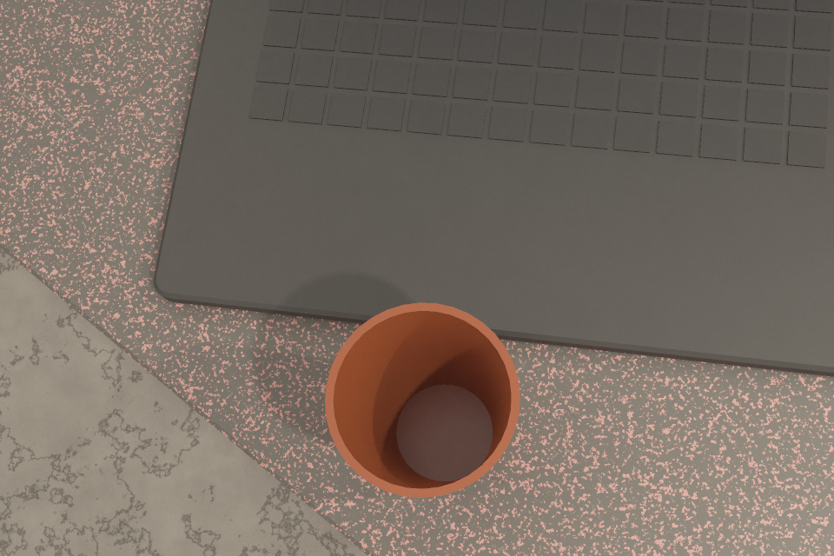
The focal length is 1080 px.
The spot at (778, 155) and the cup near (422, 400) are 19 cm apart.
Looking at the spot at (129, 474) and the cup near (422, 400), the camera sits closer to the cup near (422, 400).
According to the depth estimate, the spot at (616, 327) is 47 cm from the camera.
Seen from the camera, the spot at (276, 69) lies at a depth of 52 cm.
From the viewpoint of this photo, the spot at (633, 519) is 46 cm away.
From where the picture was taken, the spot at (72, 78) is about 54 cm away.
